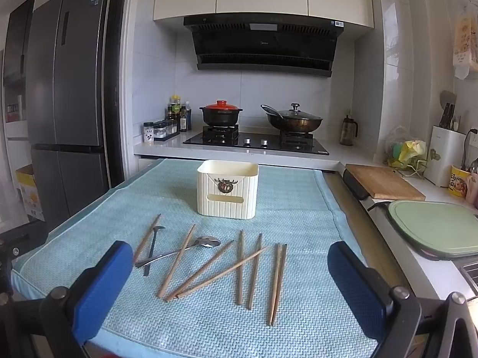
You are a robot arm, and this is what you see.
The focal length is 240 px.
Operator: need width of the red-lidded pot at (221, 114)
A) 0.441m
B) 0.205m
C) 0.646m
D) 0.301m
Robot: B)
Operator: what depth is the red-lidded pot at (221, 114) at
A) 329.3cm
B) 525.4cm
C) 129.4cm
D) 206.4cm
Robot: C)
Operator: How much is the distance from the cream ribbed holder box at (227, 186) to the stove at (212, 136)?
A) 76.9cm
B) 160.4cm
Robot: A)
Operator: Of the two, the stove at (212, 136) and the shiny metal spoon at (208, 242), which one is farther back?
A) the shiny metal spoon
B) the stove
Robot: B)
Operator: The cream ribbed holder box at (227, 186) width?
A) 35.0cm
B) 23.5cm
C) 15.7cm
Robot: C)
